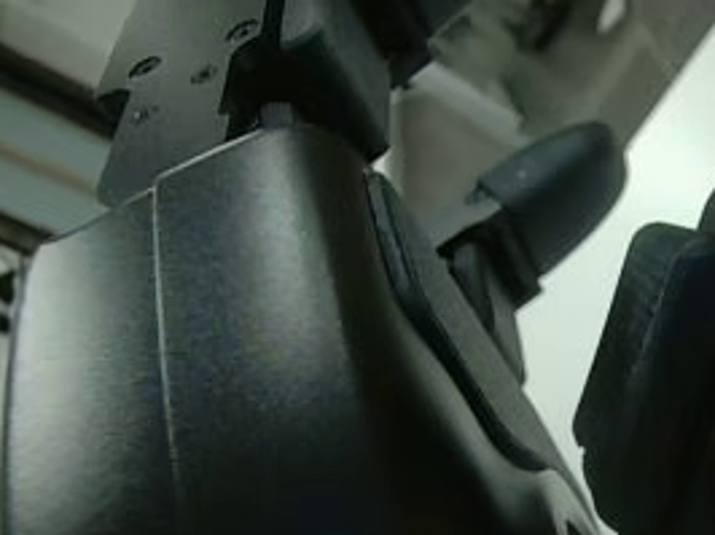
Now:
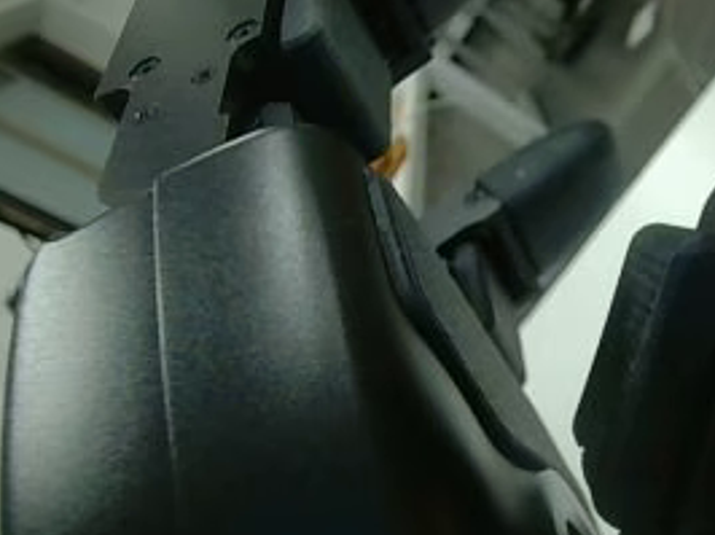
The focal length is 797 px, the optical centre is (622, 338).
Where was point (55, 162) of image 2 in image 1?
[21, 169]
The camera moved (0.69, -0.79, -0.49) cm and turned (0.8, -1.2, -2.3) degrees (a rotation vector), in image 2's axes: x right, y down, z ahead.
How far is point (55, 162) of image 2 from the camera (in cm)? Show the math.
Same point in image 1: (21, 169)
Lens distortion: small
Without the rotation = (21, 169) rotated by (-0.8, 1.2, 2.3) degrees = (55, 160)
Shift in y = 160 - 162 = -2 px, too small to triangulate
Depth: about 347.3 cm
